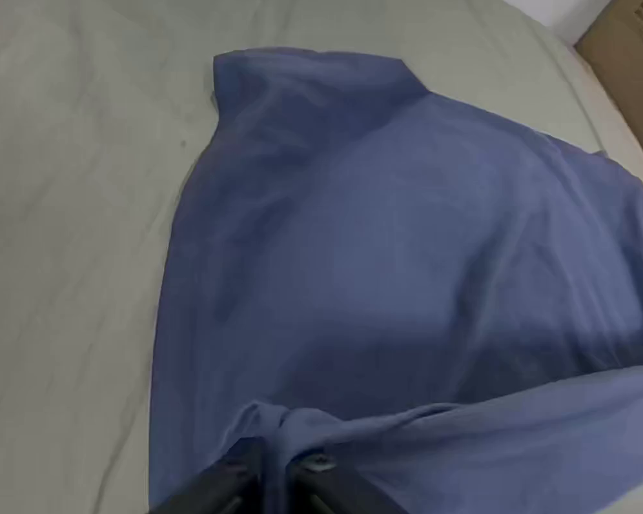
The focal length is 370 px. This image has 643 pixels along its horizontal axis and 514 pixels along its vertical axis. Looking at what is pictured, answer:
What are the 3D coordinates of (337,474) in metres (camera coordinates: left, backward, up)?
(-0.005, -0.078, -0.052)

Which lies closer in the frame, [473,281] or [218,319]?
[218,319]

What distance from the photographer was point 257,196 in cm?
21.9

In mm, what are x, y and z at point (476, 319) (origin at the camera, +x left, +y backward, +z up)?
(-102, -227, -39)

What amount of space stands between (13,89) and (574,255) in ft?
1.585

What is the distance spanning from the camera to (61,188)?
0.574 feet

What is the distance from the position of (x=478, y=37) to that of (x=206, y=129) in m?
0.482

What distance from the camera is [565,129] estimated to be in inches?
17.03

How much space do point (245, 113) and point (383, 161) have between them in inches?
4.10

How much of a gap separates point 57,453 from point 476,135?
385 mm

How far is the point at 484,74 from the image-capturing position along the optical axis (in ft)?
1.336

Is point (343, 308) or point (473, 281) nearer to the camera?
point (343, 308)

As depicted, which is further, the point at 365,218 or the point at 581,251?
the point at 581,251

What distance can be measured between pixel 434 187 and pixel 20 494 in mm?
319

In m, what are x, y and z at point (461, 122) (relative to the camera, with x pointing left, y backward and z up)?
(-0.134, -0.322, 0.127)

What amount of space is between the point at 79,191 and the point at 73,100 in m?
0.086

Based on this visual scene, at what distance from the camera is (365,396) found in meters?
0.184

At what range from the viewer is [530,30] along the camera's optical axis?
677mm

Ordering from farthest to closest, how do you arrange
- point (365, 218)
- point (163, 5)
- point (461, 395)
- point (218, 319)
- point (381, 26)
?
point (381, 26), point (163, 5), point (365, 218), point (461, 395), point (218, 319)

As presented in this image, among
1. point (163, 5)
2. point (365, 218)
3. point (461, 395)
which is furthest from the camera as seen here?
point (163, 5)

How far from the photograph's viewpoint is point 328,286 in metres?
0.206

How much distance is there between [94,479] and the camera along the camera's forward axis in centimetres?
12.0

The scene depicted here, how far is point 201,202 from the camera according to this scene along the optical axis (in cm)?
19.8
